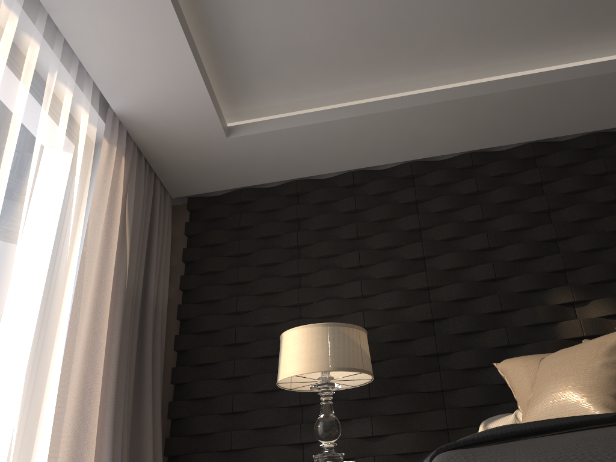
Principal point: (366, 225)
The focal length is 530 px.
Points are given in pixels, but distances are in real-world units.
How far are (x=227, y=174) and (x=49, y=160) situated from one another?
1.32m

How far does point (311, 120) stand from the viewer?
10.4ft

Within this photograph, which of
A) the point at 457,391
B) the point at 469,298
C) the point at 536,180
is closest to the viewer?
the point at 457,391

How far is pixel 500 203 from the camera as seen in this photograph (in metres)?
3.34

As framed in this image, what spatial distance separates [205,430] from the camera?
3.00 metres

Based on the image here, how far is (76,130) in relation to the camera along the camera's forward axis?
2.56 meters

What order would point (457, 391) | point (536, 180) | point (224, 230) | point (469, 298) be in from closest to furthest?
point (457, 391)
point (469, 298)
point (536, 180)
point (224, 230)

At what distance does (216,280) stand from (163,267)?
1.14ft

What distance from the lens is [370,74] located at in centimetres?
307

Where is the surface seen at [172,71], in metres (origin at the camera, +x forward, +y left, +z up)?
(2.69, 0.98, 0.78)

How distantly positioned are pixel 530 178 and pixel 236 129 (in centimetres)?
186

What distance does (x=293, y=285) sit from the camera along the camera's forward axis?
132 inches

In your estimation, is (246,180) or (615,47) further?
(246,180)

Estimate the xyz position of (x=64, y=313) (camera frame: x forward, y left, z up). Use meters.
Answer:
(2.37, 1.36, -0.39)

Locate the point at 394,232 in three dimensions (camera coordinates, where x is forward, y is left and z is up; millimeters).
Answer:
(3349, -182, -43)

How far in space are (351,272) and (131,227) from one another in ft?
4.26

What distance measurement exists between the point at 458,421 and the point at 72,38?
8.79ft

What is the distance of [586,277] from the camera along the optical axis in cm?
303

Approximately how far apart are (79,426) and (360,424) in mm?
1365

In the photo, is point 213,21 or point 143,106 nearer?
point 213,21

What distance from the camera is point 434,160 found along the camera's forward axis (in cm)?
357

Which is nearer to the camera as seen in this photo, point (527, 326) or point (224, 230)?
point (527, 326)

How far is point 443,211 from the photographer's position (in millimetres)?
3381
